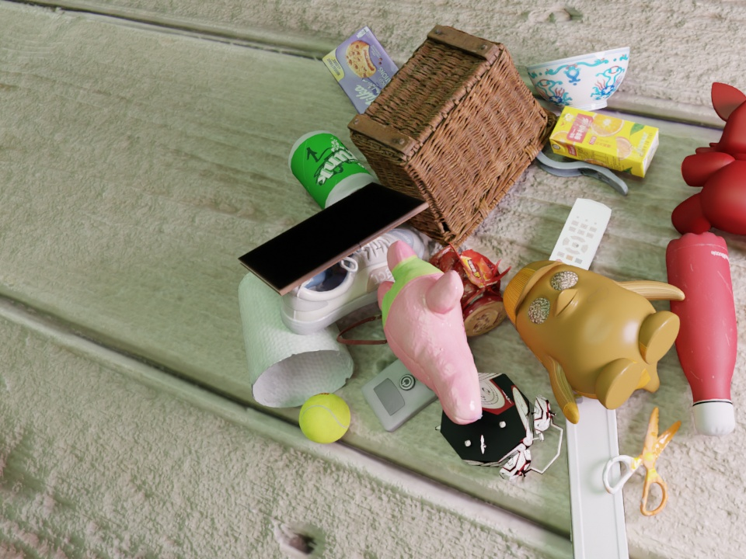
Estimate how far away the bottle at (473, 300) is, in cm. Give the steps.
Edge pixels: (447, 246), (491, 330)
Actual size across the line of sight ≈ 12.4 cm
Apparent size = sqrt((491 - 447)^2 + (330 - 246)^2) = 95 px
Focal length ≈ 710 px
Distance = focal length * actual size / apparent size = 710 * 12.4 / 95 = 92.7 cm
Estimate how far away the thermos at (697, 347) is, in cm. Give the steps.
Edge pixels: (693, 233), (718, 436)
Actual size across the line of sight ≈ 24.0 cm
Apparent size = sqrt((718 - 693)^2 + (436 - 233)^2) = 205 px
Distance = focal length * actual size / apparent size = 710 * 24.0 / 205 = 83.1 cm
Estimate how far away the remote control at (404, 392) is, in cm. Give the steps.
Edge pixels: (383, 427), (432, 390)
Actual size across the line of sight ≈ 8.1 cm
Apparent size = sqrt((432 - 383)^2 + (427 - 390)^2) = 61 px
Distance = focal length * actual size / apparent size = 710 * 8.1 / 61 = 94.3 cm
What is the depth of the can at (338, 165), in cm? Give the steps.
Edge pixels: (298, 139), (349, 194)
Actual size across the line of sight ≈ 11.3 cm
Apparent size = sqrt((349 - 298)^2 + (194 - 139)^2) = 75 px
Distance = focal length * actual size / apparent size = 710 * 11.3 / 75 = 107.0 cm
